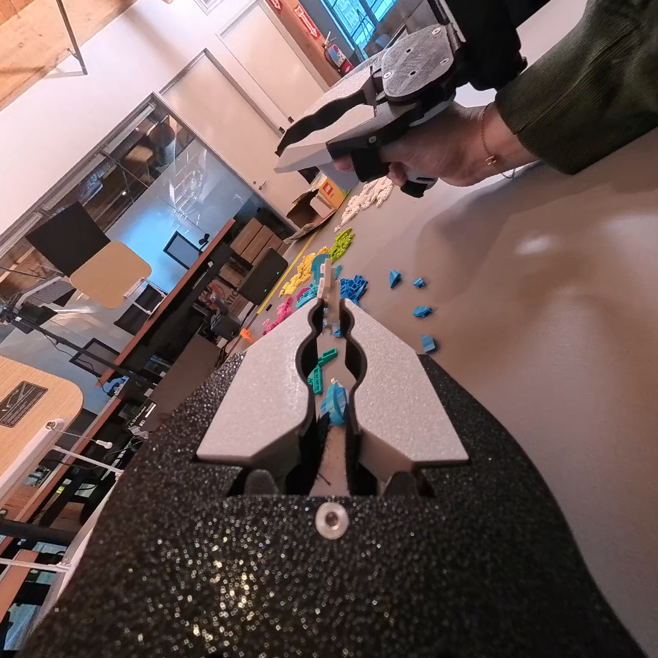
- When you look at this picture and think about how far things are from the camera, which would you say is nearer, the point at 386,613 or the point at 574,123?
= point at 386,613
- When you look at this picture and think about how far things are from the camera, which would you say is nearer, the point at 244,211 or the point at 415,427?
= point at 415,427
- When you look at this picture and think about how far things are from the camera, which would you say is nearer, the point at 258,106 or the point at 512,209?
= point at 512,209
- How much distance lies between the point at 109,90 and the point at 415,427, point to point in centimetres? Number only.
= 476.0
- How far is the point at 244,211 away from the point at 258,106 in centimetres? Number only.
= 144.1
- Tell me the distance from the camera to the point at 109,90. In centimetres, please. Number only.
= 309.8
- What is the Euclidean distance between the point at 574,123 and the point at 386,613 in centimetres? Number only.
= 25.5
